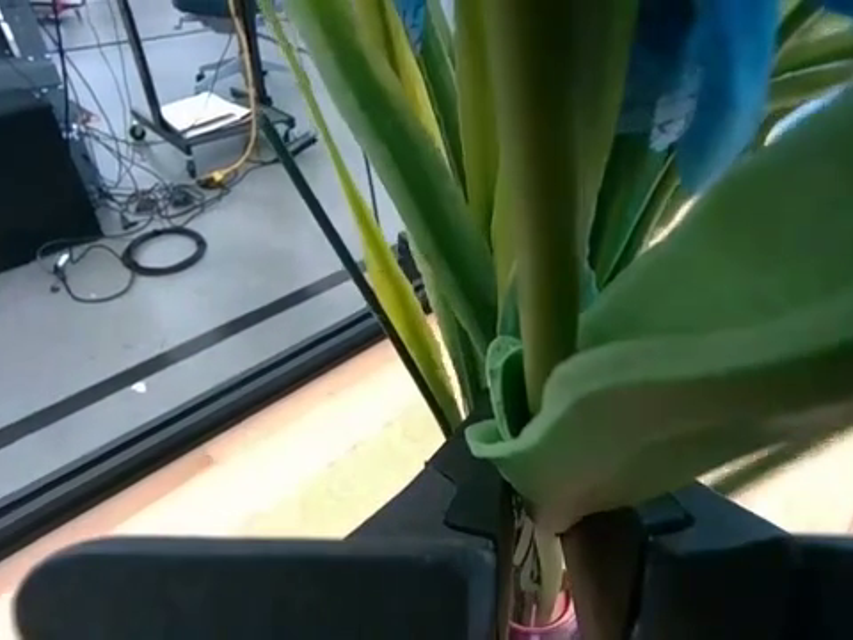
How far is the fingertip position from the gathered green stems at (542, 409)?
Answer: 4 centimetres
